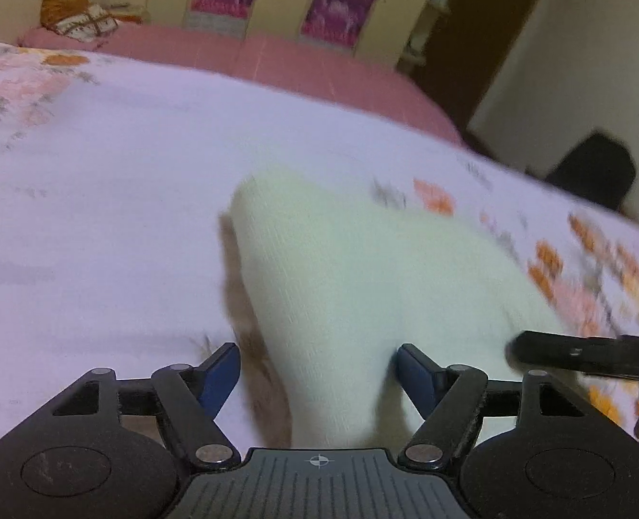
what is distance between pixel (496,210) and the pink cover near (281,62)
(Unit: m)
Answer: 1.193
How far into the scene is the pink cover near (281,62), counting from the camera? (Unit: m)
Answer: 1.268
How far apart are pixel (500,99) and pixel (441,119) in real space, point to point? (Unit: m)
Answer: 1.926
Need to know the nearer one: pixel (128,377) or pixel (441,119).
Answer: pixel (128,377)
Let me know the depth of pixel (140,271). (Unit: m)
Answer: 0.170
